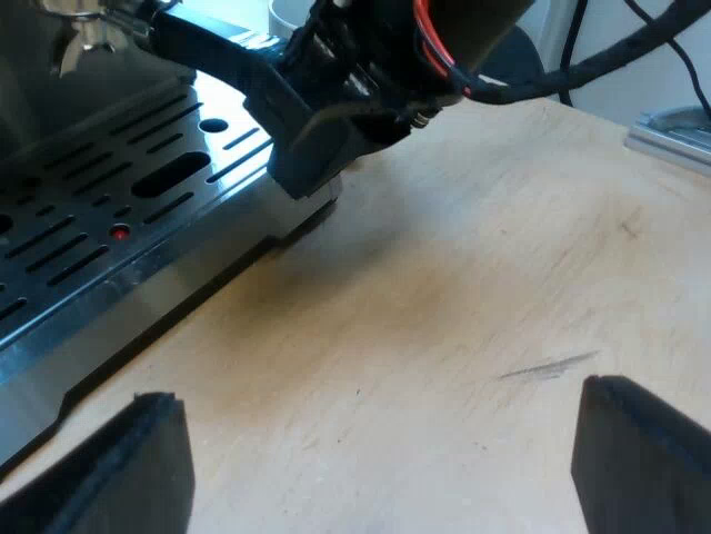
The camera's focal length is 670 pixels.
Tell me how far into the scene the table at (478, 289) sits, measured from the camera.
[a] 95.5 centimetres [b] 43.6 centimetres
b
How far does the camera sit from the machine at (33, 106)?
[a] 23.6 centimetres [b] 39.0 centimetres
b
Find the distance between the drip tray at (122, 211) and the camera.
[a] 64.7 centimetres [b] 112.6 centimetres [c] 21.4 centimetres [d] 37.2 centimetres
d
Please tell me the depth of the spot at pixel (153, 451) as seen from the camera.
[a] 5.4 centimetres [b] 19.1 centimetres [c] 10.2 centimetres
c
